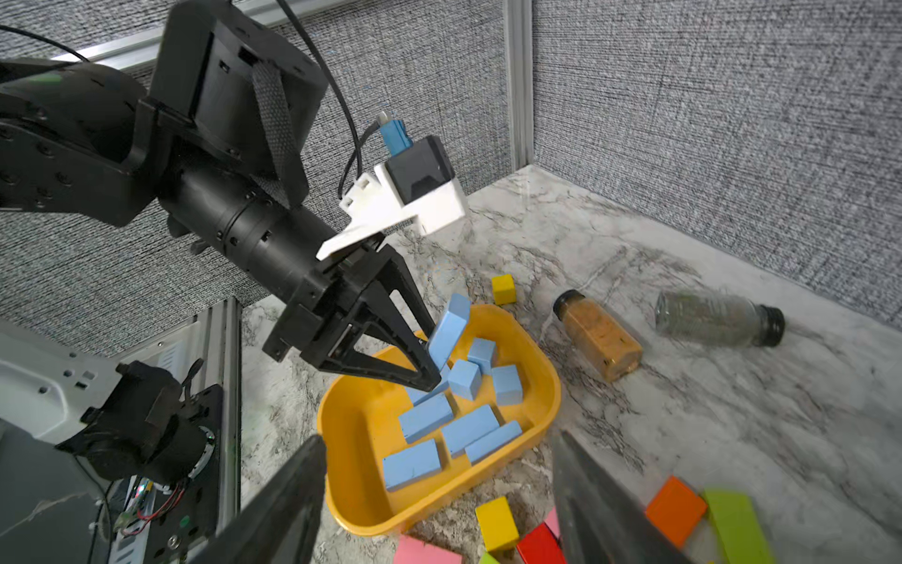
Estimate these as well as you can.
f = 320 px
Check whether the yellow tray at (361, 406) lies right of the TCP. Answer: nope
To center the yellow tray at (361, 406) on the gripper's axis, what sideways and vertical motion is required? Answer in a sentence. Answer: The sideways and vertical offset from the gripper's axis to the yellow tray at (361, 406) is 4.0 inches left and 9.3 inches down.
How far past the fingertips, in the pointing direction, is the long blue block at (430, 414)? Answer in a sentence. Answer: The remaining forward travel before the fingers are even with the long blue block at (430, 414) is 8.0 inches.
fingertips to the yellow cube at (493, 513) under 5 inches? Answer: nope
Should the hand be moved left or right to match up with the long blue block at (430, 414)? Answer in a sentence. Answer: From the hand's current position, the long blue block at (430, 414) is to the left.
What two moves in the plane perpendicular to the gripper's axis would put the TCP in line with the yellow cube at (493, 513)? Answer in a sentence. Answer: To center the yellow cube at (493, 513) on the tool axis, the gripper moves 1.9 inches right and 8.6 inches down.
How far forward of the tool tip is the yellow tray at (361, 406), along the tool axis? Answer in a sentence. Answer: The approach-axis offset between the TCP and the yellow tray at (361, 406) is 9.0 inches.
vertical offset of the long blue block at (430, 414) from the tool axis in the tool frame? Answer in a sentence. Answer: For the arm to point straight at the long blue block at (430, 414), its up/down shift in the end effector's frame is 8.6 inches down.
